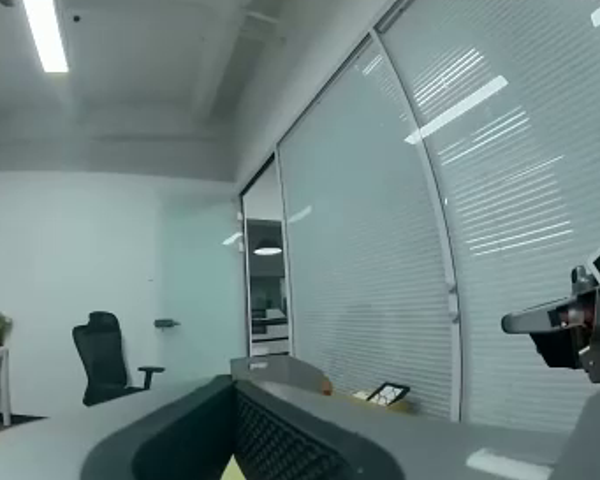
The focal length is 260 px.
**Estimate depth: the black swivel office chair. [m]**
Approx. 1.67 meters.

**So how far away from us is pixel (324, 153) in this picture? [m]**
Approx. 1.61 meters.

